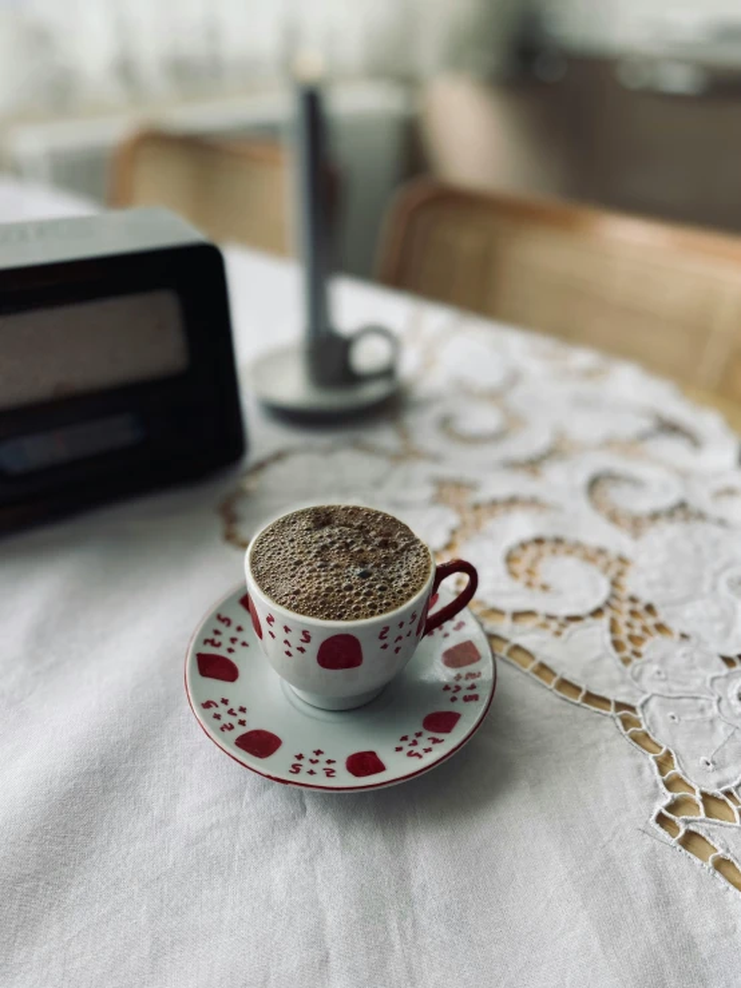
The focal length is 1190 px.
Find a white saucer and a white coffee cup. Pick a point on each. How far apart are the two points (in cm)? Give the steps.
White saucer: pixel (339, 735), depth ≈ 43.2 cm
White coffee cup: pixel (349, 643), depth ≈ 41.5 cm
Gap across the image ≈ 3.6 cm
Depth gap = 43.2 - 41.5 = 1.7 cm
Distance = sqrt(gap across the image^2 + depth gap^2) = sqrt(3.6^2 + 1.7^2) = 4.0 cm
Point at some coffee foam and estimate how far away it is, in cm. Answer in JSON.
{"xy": [340, 562], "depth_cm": 43.7}
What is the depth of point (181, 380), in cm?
54.7
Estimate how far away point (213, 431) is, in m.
0.568
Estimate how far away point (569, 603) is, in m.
0.501
